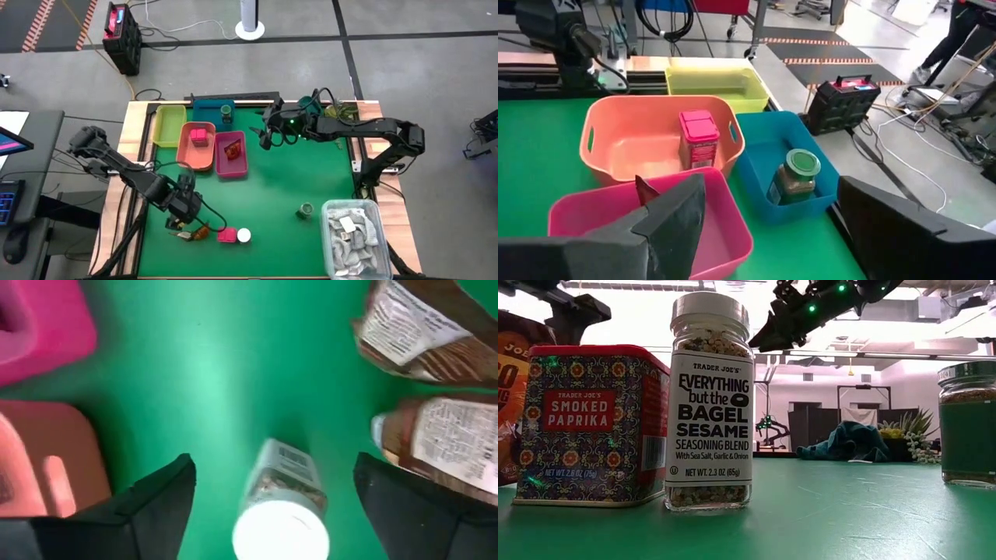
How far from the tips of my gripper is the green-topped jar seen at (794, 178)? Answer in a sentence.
I'd put it at 0.212 m.

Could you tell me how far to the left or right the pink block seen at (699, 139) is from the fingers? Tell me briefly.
About 0.081 m to the left.

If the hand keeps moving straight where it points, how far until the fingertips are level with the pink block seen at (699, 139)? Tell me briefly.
About 0.231 m.

